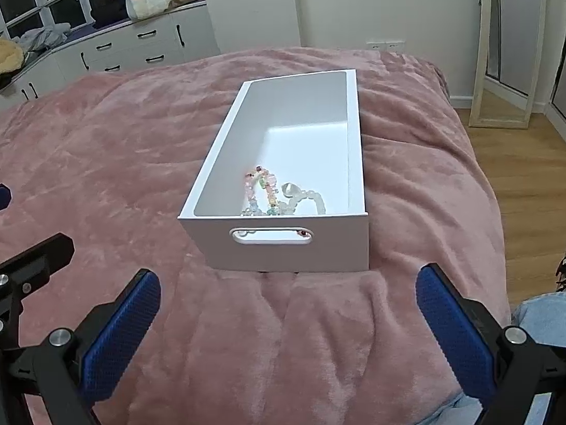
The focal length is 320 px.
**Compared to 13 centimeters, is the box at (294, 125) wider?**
Yes

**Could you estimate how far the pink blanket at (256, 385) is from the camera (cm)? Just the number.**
25.7

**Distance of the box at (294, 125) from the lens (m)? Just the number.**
0.538

